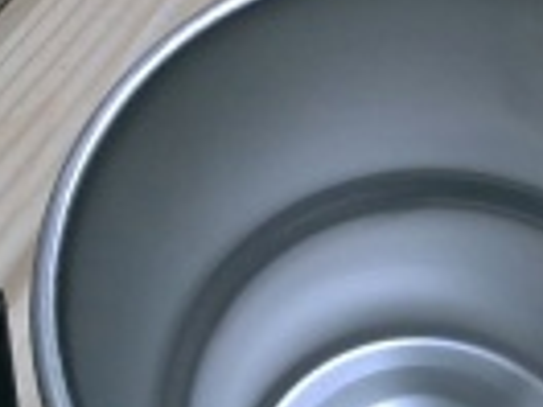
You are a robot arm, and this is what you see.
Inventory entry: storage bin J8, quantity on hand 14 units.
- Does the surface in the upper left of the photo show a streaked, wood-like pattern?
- Yes, it does.
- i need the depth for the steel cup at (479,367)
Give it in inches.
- 5.2 inches
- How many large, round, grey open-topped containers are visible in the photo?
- One container
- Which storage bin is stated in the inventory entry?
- Storage bin J8
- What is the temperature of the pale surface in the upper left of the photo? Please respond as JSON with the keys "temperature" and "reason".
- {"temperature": null, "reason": "The temperature of the surface cannot be determined from a photo."}
